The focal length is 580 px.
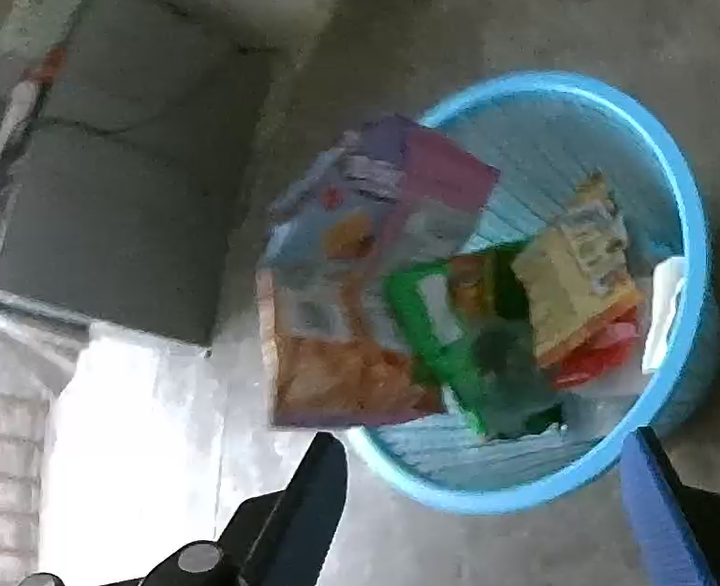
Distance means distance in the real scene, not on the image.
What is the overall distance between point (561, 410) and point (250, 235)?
27.97 inches

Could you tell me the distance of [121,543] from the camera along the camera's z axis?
113.4cm

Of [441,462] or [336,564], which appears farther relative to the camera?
[336,564]

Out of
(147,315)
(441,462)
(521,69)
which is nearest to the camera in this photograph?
(441,462)

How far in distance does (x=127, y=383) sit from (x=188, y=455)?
1.308 ft

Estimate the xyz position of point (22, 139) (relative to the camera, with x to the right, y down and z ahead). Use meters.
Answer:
(-0.591, -0.255, 0.842)

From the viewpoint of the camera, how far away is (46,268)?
0.793 m

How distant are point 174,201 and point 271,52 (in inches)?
14.49

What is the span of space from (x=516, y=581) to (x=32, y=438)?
80.44 inches

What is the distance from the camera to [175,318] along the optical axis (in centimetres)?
93.5

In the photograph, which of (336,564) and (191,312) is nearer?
(336,564)

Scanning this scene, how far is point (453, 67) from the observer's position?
2.299 ft

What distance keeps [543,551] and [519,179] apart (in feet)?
1.040

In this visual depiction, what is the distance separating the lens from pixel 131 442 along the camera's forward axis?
1.168 m

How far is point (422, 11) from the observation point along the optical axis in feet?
2.611

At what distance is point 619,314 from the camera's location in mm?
317

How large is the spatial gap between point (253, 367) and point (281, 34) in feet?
2.170

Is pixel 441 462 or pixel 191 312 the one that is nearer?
pixel 441 462

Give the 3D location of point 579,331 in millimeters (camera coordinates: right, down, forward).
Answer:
(129, 23, 322)

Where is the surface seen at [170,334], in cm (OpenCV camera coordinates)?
(-31.9, 6.6, 92.7)

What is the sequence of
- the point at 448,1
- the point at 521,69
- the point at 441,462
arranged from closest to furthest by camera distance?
the point at 441,462 → the point at 521,69 → the point at 448,1

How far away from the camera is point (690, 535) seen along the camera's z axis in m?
0.072

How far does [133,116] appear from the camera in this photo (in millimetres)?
890
